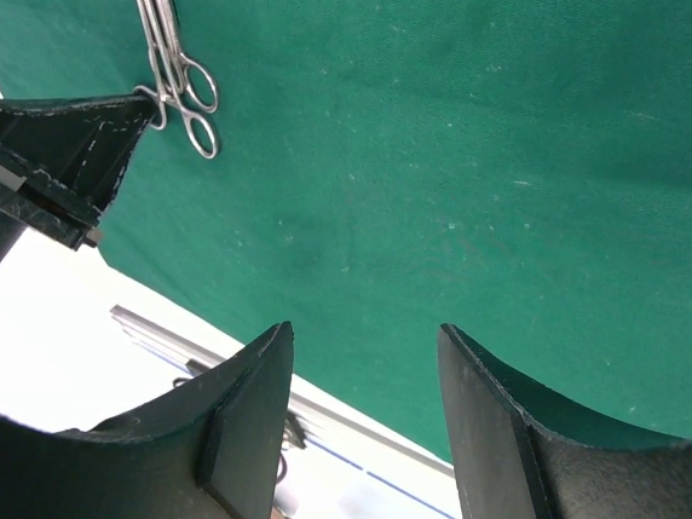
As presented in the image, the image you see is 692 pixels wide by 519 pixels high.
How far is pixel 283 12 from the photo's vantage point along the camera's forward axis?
197 millimetres

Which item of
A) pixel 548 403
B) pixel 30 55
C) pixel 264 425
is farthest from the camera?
pixel 30 55

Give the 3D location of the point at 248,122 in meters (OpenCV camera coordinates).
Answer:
(-0.051, -0.072, 0.257)

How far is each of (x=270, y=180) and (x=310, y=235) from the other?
39 millimetres

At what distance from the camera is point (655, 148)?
14.4 cm

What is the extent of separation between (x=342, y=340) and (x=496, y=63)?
23.7cm

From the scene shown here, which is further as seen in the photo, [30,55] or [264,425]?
[30,55]

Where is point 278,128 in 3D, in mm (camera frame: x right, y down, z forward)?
(-34, -66, 245)

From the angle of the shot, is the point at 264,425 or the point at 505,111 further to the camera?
the point at 505,111

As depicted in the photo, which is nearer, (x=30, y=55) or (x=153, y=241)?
(x=30, y=55)

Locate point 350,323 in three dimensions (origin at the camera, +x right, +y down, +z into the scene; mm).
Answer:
(3, 44, 328)

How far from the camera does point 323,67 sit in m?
0.203

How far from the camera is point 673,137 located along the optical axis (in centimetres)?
13.9

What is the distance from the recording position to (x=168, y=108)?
0.293m

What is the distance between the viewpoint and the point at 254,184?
29.0 cm

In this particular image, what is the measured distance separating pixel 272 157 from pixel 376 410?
9.21 inches

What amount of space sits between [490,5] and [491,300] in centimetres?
13.2

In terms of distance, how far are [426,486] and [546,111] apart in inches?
15.30

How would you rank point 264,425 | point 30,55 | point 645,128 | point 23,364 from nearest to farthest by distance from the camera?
1. point 264,425
2. point 645,128
3. point 30,55
4. point 23,364

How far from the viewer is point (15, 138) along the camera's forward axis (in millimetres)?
233

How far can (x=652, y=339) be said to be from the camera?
0.616ft

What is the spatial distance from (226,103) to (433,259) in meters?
0.137

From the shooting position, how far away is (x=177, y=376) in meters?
0.754
